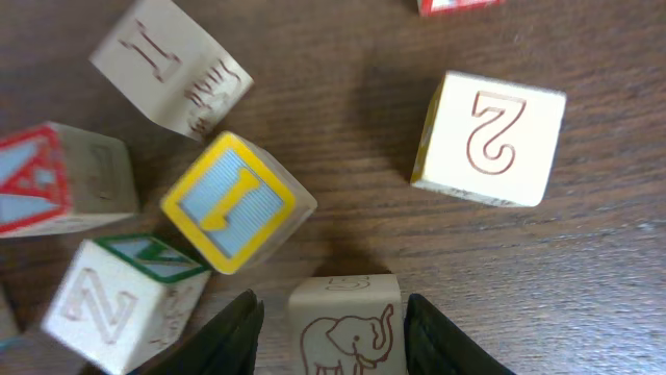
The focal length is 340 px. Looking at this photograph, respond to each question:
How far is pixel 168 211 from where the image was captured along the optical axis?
96 mm

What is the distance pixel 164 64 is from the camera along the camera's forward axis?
9.9 cm

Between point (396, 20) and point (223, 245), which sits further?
point (396, 20)

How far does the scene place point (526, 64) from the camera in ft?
0.382

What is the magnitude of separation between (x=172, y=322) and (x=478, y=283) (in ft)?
0.339

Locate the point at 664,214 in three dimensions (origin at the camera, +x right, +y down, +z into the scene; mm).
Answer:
(108, 9, 108)

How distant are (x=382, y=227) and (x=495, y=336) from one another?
5.2cm

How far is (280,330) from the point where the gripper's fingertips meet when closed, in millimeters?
36

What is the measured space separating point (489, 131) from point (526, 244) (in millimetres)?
50

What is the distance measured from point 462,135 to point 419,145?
0.095 ft

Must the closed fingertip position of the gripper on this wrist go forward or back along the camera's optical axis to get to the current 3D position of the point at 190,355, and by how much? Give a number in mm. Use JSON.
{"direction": "back", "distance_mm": 35}

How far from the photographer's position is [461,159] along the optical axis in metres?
0.087

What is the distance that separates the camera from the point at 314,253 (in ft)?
0.398

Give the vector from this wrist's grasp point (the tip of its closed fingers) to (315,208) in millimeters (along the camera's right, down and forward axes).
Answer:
(-5, -27, 28)

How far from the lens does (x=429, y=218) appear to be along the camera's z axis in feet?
0.384

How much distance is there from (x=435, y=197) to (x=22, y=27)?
0.608ft

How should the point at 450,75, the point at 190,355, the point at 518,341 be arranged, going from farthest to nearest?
1. the point at 518,341
2. the point at 450,75
3. the point at 190,355

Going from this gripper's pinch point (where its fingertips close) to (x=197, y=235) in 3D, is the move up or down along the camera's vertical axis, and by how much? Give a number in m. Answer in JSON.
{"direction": "up", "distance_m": 0.021}

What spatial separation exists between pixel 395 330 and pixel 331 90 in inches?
3.31

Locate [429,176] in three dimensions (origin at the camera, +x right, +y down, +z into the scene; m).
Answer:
(0.026, -0.003, 0.088)

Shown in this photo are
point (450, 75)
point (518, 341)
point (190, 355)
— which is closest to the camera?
point (190, 355)

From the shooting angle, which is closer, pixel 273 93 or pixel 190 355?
pixel 190 355

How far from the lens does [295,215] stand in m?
0.098

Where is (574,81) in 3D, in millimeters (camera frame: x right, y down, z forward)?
(83, -36, 114)

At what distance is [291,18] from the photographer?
128 millimetres

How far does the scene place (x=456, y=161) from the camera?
0.087 meters

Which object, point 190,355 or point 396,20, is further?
point 396,20
